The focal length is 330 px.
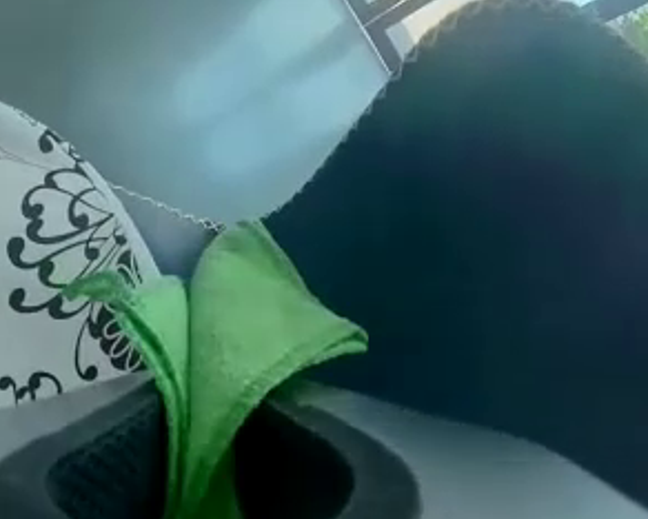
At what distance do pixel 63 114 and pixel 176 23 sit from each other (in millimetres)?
555

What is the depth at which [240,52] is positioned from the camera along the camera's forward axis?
1075 mm

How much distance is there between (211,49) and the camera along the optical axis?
94.5cm

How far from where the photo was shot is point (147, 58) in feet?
2.347

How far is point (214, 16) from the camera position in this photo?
97.9 centimetres

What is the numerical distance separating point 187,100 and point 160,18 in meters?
0.301

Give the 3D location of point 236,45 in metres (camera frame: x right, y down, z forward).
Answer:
(-0.283, -0.798, 1.062)

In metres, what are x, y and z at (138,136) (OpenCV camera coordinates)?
(-0.435, -0.297, 0.679)

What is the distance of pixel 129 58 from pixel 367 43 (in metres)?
2.389

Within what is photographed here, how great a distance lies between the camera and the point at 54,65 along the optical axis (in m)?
0.490

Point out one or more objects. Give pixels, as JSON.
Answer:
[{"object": "dark blue backrest", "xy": [584, 242]}, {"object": "green cloth", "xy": [220, 333]}]

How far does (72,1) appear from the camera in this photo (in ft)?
1.699

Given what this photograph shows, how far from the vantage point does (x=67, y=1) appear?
1.665 feet

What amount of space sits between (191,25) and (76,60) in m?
0.488

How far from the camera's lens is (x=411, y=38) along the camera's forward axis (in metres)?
2.509
